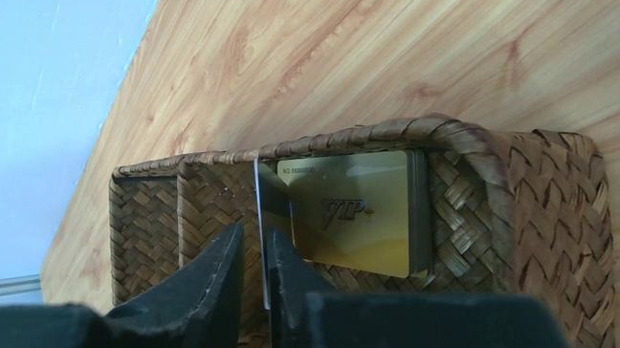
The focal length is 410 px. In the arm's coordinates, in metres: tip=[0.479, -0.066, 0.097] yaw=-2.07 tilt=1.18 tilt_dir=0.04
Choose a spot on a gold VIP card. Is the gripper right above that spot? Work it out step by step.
Gold VIP card: at (358, 193)
Where the gripper would land: (364, 226)
Offset right in the image ~ -0.004 m
Offset up in the image ~ 0.015 m
Image right, in the arm's axes = (cos(yaw), sin(yaw)) = (cos(-2.07), sin(-2.07)) = (-0.479, -0.878)
Image up, in the arm's axes = (-sin(yaw), cos(yaw)) = (0.878, -0.479)
Move = offset right * image right + offset up * image up = -0.004 * (-0.479, -0.878) + 0.015 * (0.878, -0.479) = (0.015, -0.004) m
New position = tip + move = (0.479, -0.066) + (0.015, -0.004) = (0.494, -0.070) m
Length of the move = sqrt(0.015**2 + (-0.004)**2) = 0.016 m
Lined up (within 0.02 m)? 0.016 < 0.02, so yes
